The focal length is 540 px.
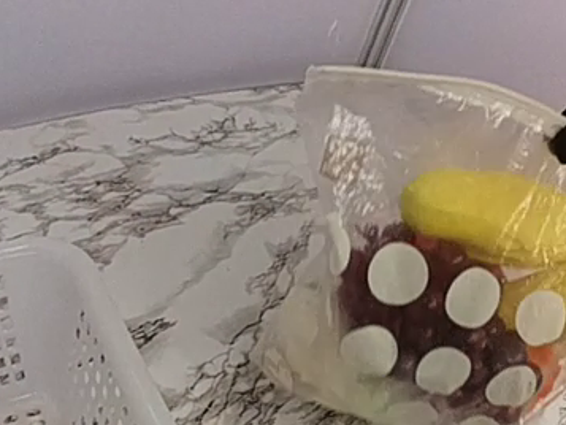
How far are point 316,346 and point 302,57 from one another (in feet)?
2.062

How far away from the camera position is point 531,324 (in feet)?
0.805

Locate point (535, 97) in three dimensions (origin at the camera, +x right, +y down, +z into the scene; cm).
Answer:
(36.5, -18.0, 72.2)

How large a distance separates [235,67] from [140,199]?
322 mm

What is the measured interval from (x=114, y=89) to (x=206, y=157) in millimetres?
168

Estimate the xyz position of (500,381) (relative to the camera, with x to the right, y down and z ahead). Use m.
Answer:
(0.112, 0.086, 0.251)

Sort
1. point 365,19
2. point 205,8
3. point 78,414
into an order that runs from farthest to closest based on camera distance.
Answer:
point 365,19 → point 205,8 → point 78,414

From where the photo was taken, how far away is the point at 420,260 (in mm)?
244

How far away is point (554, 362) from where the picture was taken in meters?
0.254

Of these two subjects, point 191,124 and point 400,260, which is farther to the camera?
point 191,124

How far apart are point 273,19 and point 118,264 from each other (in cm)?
46.0

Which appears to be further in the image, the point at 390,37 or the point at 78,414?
the point at 390,37

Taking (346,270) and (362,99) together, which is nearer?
(362,99)

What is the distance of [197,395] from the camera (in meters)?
0.353

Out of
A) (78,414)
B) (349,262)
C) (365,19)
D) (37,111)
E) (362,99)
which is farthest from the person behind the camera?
(365,19)

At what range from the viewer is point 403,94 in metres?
0.233

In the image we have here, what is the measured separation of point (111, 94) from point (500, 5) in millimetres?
568

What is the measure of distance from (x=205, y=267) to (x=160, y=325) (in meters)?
0.077

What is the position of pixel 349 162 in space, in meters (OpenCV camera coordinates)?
(0.030, -0.023, 0.243)

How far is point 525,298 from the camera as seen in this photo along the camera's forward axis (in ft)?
0.812

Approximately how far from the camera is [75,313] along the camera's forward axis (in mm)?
281

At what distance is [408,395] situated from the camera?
0.863 feet

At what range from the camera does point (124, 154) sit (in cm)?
55.9
